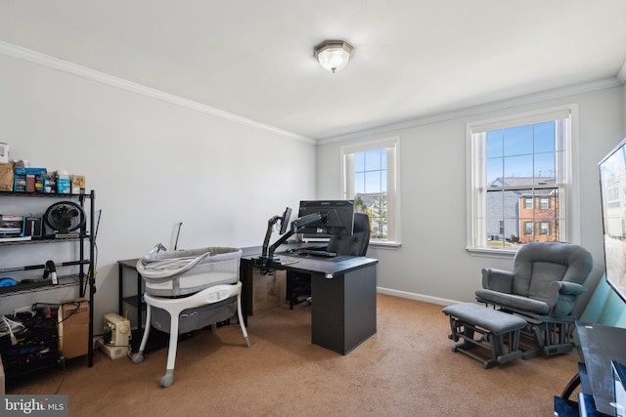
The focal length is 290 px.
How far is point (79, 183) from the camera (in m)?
2.355
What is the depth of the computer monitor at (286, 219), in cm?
285.1
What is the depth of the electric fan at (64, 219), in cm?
227.1
